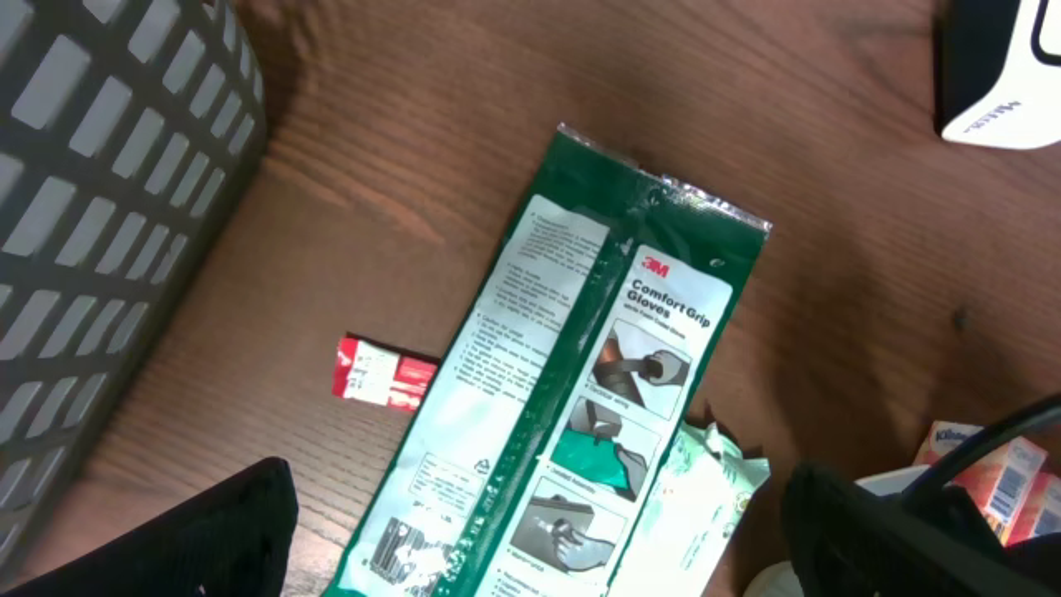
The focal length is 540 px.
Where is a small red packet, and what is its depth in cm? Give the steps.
Location: (385, 375)
Edges: (335, 363), (427, 386)
Apparent size = √((427 - 335)² + (386 - 363)²) = 95 px
Actual size ≈ 5.3 cm
Depth = focal length · actual size / apparent size = 540 · 5.3 / 95 = 30.1 cm
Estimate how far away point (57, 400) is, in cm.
21.7
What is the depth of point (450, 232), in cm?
32.3
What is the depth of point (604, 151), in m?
0.324
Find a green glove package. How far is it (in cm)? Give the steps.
Location: (503, 516)
Edges: (445, 358), (666, 469)
Apparent size = √((666 - 445)² + (469 - 358)²) = 247 px
Actual size ≈ 13.4 cm
Depth = focal length · actual size / apparent size = 540 · 13.4 / 247 = 29.3 cm
